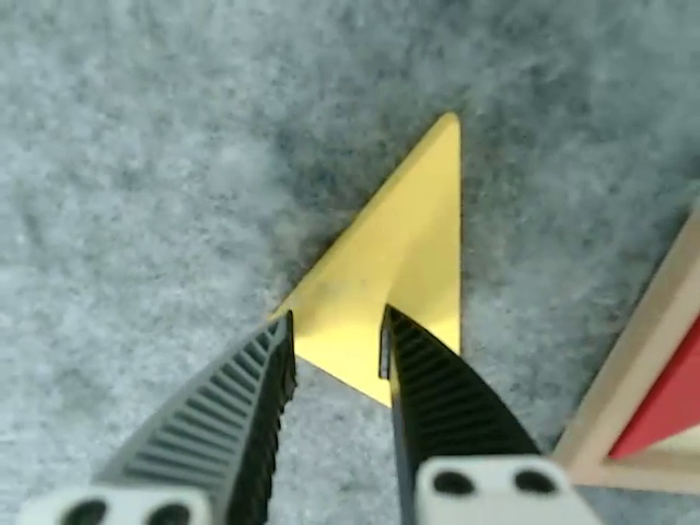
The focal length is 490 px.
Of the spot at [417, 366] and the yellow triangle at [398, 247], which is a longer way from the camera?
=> That would be the yellow triangle at [398, 247].
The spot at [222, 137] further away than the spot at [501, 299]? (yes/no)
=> no
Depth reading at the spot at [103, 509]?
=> 71 millimeters from the camera.
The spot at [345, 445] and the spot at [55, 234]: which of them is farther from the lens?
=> It's the spot at [345, 445].
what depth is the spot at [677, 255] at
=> Looks like 131 millimeters.
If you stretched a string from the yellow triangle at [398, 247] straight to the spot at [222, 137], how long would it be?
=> 51 millimeters or so.
